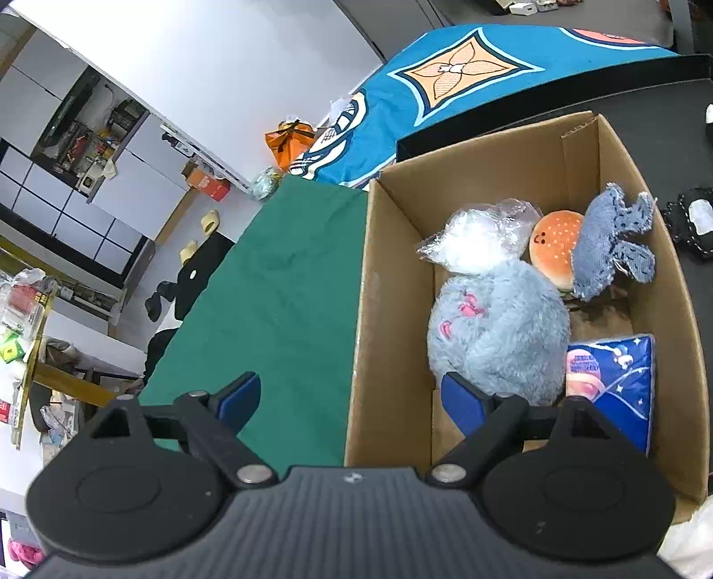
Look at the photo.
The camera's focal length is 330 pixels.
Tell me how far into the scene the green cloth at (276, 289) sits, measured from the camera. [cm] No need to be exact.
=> 39cm
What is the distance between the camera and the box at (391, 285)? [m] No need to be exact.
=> 0.18m
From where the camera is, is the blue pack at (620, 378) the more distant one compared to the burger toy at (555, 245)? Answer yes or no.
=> no
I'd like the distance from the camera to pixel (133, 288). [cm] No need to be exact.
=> 238cm
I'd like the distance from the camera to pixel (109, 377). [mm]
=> 1274mm
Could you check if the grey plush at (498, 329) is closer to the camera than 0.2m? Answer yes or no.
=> yes
